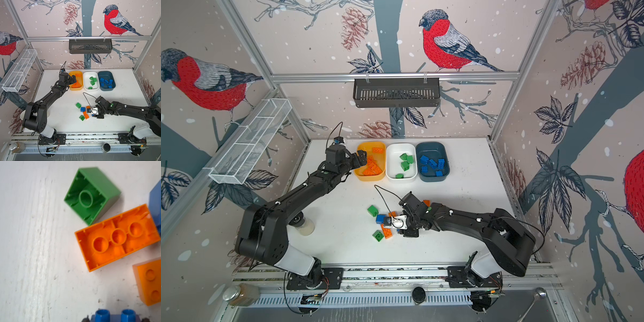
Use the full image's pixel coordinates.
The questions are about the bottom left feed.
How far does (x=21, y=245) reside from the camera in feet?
0.480

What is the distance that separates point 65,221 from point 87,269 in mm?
46

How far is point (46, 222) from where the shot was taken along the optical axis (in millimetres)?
146

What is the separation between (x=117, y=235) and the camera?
120 millimetres

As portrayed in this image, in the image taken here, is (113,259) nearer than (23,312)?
Yes

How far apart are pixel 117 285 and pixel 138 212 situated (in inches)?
2.56

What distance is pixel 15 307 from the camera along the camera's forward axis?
0.141m

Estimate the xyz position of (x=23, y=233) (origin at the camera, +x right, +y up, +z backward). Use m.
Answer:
(-0.048, 0.007, -0.147)

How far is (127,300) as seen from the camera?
0.130 metres

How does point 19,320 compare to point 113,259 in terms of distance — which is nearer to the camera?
point 113,259

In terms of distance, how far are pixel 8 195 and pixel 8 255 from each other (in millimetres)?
51

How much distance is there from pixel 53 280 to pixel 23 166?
0.104 metres

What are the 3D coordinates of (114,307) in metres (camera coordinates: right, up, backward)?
(0.032, -0.057, -0.131)

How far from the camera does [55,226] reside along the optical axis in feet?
0.474

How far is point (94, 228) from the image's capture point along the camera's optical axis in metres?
0.119

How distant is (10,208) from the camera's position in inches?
5.94
